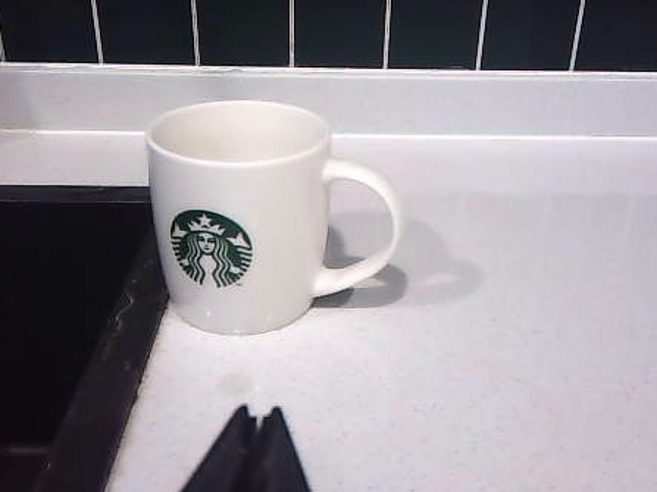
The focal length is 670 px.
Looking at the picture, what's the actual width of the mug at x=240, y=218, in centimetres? 11.0 centimetres
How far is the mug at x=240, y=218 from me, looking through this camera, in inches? 11.3 inches
